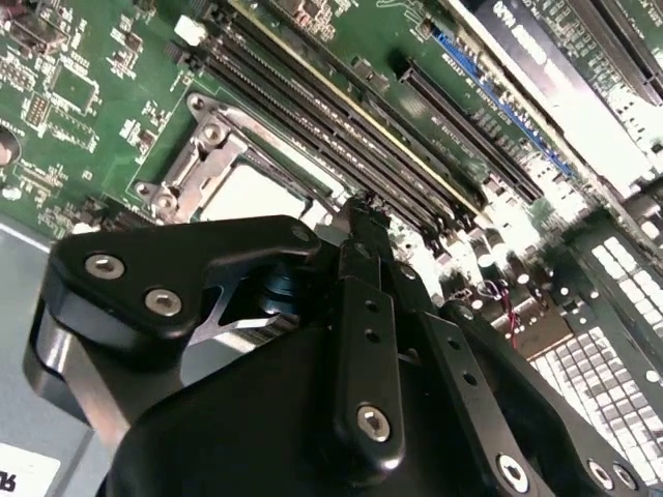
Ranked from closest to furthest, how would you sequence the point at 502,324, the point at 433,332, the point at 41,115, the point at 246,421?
the point at 246,421, the point at 433,332, the point at 41,115, the point at 502,324

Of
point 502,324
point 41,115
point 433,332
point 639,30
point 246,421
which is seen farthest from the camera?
point 502,324

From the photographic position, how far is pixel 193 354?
0.800 ft

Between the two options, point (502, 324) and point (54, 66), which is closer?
point (54, 66)

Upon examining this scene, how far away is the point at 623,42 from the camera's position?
6.13 inches

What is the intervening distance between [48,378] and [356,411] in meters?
0.060

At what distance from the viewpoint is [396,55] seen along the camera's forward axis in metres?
0.165

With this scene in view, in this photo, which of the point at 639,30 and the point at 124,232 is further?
the point at 639,30

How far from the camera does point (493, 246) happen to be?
8.35 inches

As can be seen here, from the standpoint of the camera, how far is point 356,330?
0.082 m

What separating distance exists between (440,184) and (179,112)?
0.401 ft

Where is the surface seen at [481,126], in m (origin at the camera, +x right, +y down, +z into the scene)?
(0.067, -0.053, 0.182)

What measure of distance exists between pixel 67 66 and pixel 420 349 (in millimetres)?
181

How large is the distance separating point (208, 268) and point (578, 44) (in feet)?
0.547

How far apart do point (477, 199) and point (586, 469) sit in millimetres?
129

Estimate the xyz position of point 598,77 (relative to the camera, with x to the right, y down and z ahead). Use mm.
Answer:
(110, -70, 167)

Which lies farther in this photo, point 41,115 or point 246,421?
point 41,115

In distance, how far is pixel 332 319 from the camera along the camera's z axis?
0.091 m

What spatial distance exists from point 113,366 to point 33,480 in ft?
0.458

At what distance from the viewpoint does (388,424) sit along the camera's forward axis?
6.4 centimetres

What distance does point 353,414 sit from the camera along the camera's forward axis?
0.205 feet

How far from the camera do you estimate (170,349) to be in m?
0.070

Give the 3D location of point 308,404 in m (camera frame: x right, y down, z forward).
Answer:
(-0.004, 0.027, 0.070)
